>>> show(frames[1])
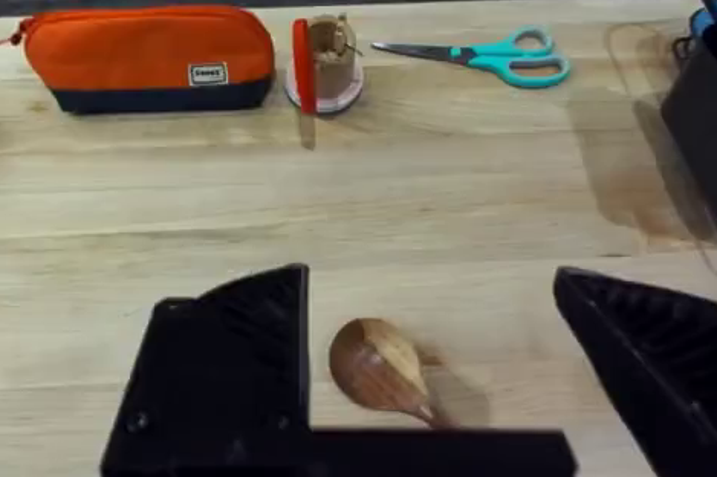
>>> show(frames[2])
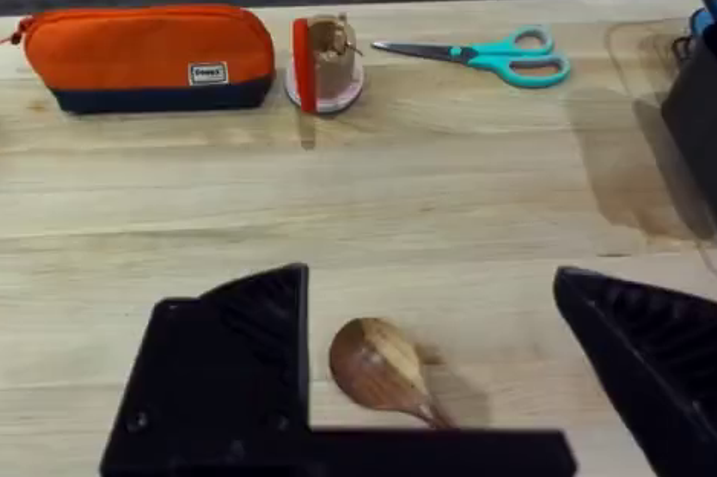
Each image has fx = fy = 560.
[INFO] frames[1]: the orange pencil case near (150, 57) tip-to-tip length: 0.23 meters
